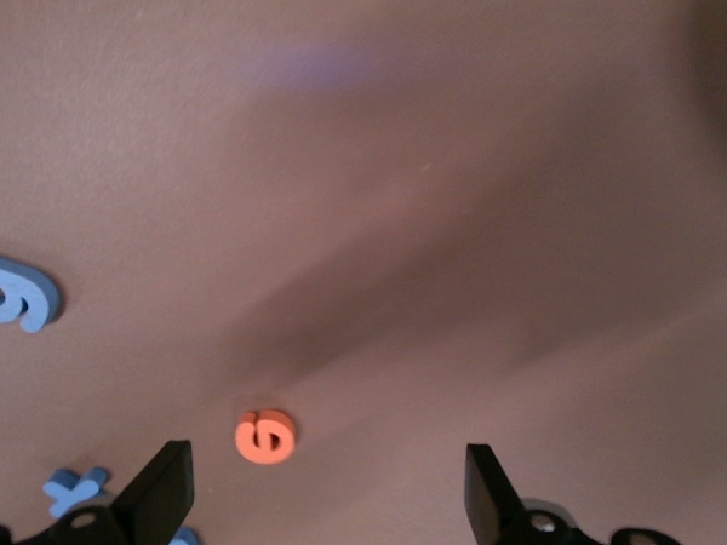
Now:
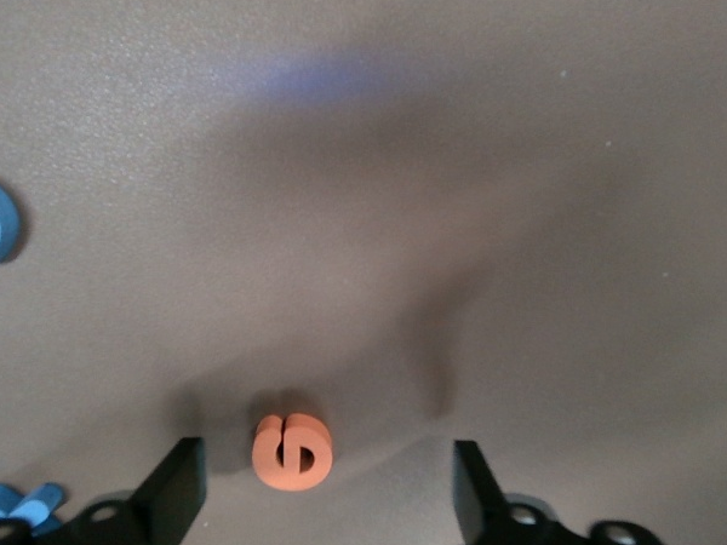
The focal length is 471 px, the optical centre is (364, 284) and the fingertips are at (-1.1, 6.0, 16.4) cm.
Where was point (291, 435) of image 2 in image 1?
[262, 425]
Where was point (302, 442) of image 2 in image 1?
[270, 430]
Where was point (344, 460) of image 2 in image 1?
[308, 436]
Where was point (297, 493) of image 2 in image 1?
[271, 465]
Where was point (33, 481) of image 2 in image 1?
[85, 466]
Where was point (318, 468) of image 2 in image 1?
[284, 447]
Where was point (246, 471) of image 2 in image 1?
[234, 451]
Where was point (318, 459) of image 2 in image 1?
[283, 441]
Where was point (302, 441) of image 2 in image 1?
[270, 429]
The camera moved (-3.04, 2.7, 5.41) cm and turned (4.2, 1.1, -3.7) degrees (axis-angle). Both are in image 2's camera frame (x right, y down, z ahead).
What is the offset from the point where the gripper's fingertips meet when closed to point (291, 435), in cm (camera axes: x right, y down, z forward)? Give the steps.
Match in image 1: (262, 425)
Lens distortion: small
Corrected for the turn = (262, 425) rotated by (-4.2, -1.1, 3.7) degrees = (240, 457)
Parallax in x = 240 - 291 = -51 px
Pixels from centre = 240 - 364 = -124 px
Depth = (focal length · move right - pixels from centre · move ahead) / parallax = (471 · (-3.04) - (-124) · 5.41) / (-51) = (-1431.84 - (-670.84)) / (-51) = -761 / (-51) = 14.9 cm
Right of the camera = (x - centre x) · depth / focal length = (291 - 364) · 14.9 / 471 = -2.3 cm
Down from the camera = (y - centre y) · depth / focal length = (435 - 284) · 14.9 / 471 = 4.8 cm
From the fingertips = (right, down, depth) - fingertips = (-2.3, 4.8, 14.9) - (-1.1, 6.0, 16.4) = (-1.2, -1.2, -1.5) cm
Between the fingers? maybe
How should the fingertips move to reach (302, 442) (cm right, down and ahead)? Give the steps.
Match in image 1: (270, 430)
Lens distortion: small
Corrected for the turn = (270, 430) rotated by (-4.2, -1.1, 3.7) degrees = (247, 463)
Parallax in x = 247 - 302 = -55 px
Pixels from centre = 247 - 364 = -117 px
Depth = (focal length · move right - pixels from centre · move ahead) / parallax = (471 · (-3.04) - (-117) · 5.41) / (-55) = (-1431.84 - (-632.97)) / (-55) = -798.87 / (-55) = 14.5 cm
Right of the camera = (x - centre x) · depth / focal length = (302 - 364) · 14.5 / 471 = -1.9 cm
Down from the camera = (y - centre y) · depth / focal length = (442 - 284) · 14.5 / 471 = 4.9 cm
From the fingertips = (right, down, depth) - fingertips = (-1.9, 4.9, 14.5) - (-1.1, 6.0, 16.4) = (-0.8, -1.1, -1.9) cm
Between the fingers? maybe
